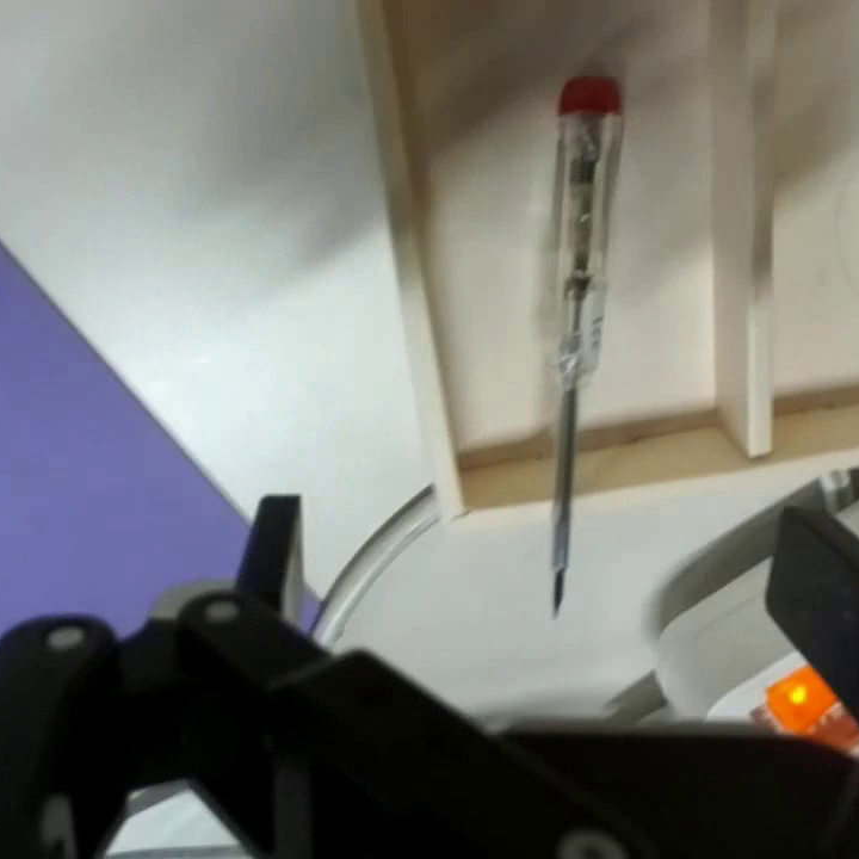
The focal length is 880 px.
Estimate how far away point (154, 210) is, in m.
0.23
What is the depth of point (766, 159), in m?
0.21
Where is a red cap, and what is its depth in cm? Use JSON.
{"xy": [588, 97], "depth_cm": 21.6}
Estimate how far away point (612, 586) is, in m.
0.30
